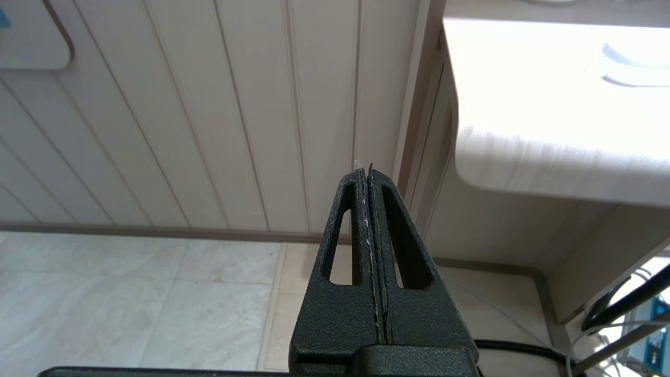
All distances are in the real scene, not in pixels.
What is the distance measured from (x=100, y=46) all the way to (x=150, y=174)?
0.333 meters

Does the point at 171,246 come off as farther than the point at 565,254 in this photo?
Yes

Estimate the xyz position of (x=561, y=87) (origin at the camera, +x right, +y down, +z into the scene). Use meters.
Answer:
(0.196, -0.095, 0.303)

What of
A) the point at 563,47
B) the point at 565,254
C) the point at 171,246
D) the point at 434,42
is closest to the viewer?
the point at 563,47

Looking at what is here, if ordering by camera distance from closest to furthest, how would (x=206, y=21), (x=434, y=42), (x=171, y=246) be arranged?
(x=434, y=42)
(x=206, y=21)
(x=171, y=246)

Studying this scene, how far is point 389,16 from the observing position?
568mm

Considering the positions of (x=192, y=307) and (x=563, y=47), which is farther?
(x=192, y=307)

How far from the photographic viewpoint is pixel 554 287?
3.056ft

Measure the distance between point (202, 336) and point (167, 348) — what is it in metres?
0.086

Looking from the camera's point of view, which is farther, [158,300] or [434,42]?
[158,300]

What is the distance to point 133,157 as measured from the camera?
83.5 cm

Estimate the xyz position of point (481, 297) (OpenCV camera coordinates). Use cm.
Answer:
(39.0, 28.2, 94.3)

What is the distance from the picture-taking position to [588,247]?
823mm

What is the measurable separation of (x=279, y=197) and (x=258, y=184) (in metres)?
0.069

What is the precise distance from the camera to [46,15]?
23.03 inches

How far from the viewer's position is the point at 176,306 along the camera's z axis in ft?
2.989

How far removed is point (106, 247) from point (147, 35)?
2.337 ft

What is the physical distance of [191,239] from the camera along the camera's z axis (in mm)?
1047

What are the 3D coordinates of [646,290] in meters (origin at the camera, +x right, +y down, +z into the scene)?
(0.605, 0.189, 0.683)

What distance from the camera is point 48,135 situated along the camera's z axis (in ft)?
2.618

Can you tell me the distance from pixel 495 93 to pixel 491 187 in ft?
0.268

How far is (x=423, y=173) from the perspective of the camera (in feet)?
2.458

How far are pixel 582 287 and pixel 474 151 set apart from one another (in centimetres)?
77.0
